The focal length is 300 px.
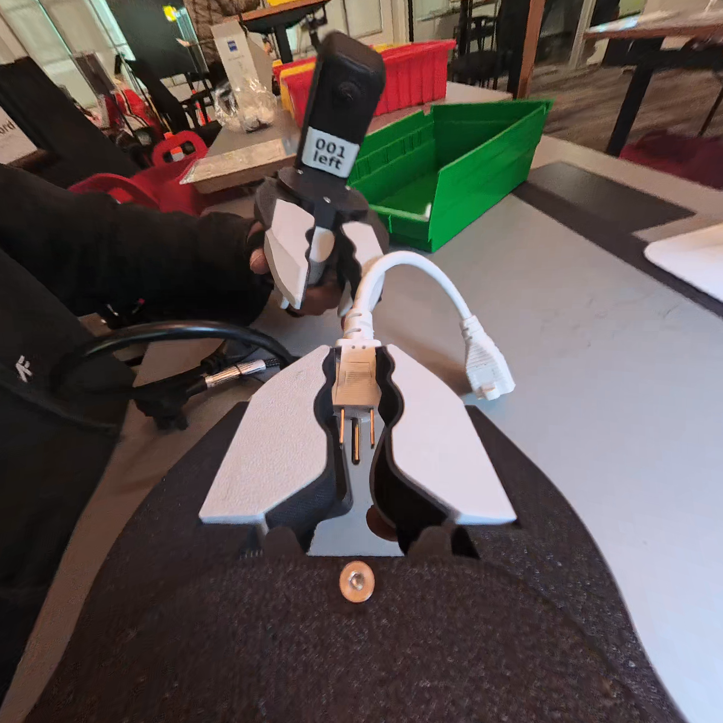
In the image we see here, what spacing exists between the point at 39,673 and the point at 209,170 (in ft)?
2.727

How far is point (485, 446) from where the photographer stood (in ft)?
0.256

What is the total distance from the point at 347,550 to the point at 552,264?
36.2 centimetres

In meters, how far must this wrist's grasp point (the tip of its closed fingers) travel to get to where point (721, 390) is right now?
0.276

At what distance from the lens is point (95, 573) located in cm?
21.0

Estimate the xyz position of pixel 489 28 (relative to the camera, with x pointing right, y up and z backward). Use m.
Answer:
(1.231, 3.198, -2.913)

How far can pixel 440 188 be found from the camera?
340 millimetres

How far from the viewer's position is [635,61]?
1453 millimetres

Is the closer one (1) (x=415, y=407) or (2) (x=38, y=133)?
(1) (x=415, y=407)

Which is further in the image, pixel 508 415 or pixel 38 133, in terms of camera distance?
pixel 38 133

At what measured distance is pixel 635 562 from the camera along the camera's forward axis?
16.7 centimetres

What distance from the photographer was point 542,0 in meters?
2.650

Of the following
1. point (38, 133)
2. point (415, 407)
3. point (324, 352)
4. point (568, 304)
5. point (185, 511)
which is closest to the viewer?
point (185, 511)

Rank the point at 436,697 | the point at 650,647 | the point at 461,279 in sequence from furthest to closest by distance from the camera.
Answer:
the point at 461,279 → the point at 650,647 → the point at 436,697

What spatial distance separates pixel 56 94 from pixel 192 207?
25.34 inches

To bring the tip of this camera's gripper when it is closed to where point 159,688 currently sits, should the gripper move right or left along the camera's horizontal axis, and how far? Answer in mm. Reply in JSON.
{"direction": "left", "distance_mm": 25}

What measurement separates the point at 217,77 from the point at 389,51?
7.524ft

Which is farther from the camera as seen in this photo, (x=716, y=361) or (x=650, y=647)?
(x=716, y=361)

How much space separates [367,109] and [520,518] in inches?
9.97

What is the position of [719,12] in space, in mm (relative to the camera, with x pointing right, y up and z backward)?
(1441, 1406, -1222)

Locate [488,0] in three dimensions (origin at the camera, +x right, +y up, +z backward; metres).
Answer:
(1.196, 3.410, -2.863)

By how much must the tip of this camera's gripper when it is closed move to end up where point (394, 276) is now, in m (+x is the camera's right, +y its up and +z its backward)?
(0.044, 0.102, -0.248)

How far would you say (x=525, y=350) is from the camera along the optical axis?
0.276 metres

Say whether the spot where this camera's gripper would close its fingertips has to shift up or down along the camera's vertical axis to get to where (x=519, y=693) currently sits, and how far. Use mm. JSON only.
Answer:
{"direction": "down", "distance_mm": 50}

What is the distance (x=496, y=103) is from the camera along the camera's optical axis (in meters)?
0.482

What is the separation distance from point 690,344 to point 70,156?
4.315ft

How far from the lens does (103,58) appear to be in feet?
14.717
